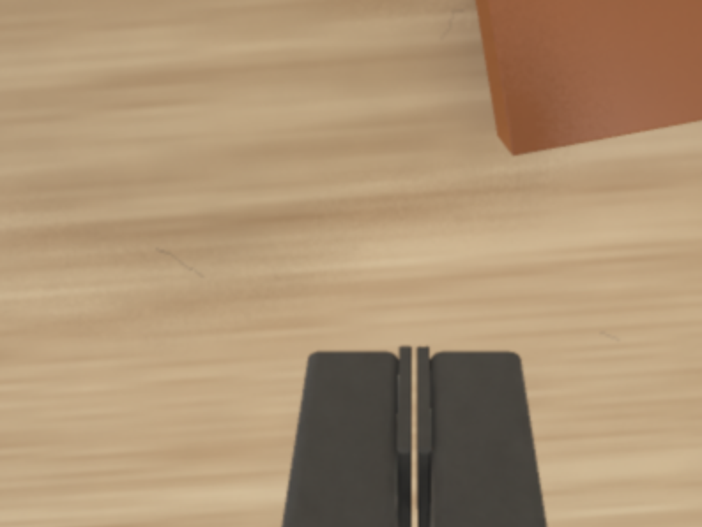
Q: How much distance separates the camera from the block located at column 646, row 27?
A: About 14.7 centimetres
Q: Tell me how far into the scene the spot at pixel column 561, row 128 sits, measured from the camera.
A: About 15.4 centimetres
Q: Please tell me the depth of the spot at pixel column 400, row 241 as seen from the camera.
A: About 19.1 centimetres
